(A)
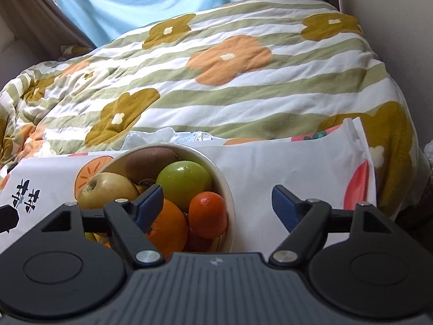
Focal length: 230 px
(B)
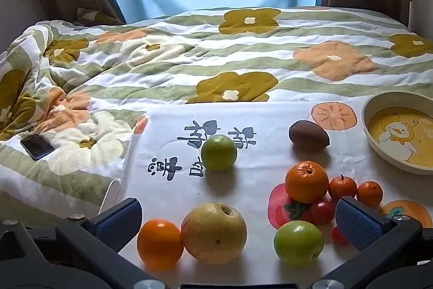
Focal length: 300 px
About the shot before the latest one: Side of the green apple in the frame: left.
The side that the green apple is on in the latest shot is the right.
